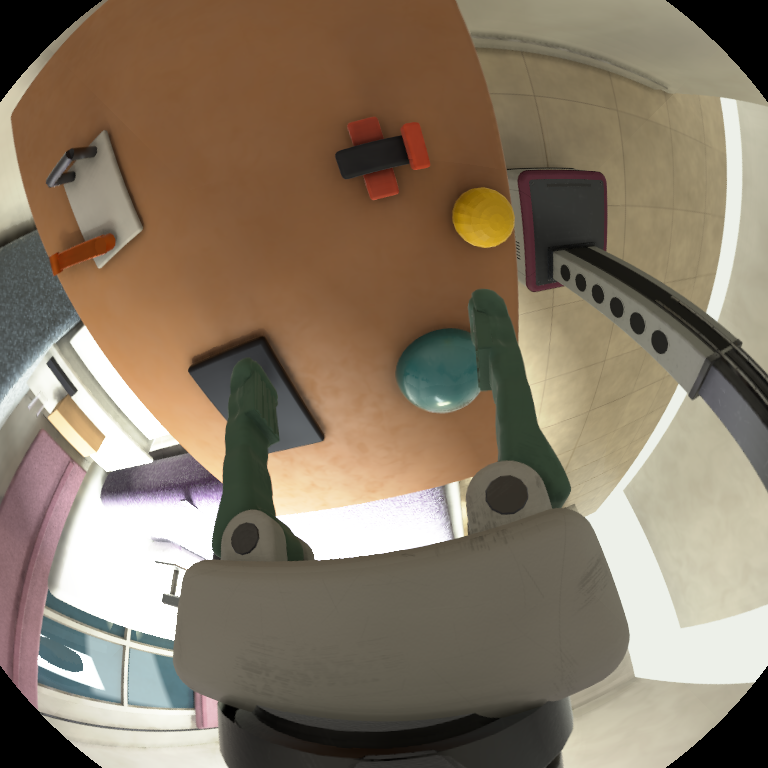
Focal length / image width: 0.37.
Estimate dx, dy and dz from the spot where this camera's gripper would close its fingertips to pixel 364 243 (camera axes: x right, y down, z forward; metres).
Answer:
(-0.009, -0.114, 0.112)

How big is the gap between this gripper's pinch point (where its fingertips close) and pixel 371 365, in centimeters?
20.4

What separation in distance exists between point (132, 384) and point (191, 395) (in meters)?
0.11

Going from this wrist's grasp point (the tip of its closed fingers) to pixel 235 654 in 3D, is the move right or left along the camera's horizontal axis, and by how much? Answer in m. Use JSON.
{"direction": "left", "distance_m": 0.016}

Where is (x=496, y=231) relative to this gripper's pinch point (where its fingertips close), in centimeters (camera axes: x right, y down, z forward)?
(10.0, -10.5, 6.2)

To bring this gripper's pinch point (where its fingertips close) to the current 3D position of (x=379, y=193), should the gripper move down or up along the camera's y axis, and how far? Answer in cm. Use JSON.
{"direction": "up", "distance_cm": 13.2}

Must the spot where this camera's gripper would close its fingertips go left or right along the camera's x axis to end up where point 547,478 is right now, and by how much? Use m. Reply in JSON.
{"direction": "right", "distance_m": 0.047}

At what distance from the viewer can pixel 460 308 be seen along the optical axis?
0.30 metres

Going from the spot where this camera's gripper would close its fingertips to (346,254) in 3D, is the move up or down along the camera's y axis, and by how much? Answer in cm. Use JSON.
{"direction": "up", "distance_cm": 10.5}

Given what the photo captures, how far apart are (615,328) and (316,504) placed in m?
1.77

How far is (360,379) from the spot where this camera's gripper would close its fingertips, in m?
0.22

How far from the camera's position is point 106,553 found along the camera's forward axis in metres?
0.84

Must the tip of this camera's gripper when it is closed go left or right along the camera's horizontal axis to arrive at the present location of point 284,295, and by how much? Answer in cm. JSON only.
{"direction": "left", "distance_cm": 9.1}

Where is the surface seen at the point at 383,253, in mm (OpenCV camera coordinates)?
(0, -124, 255)

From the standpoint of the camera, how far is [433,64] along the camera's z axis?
0.13 m

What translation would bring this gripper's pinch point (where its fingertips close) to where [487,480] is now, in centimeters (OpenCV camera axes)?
(3.2, 3.9, -7.7)

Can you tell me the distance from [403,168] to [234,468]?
0.843 feet

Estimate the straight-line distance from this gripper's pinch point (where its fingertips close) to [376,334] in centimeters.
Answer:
18.1

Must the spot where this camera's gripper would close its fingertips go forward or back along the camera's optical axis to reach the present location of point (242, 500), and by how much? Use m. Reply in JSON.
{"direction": "back", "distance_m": 0.061}

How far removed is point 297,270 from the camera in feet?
0.84
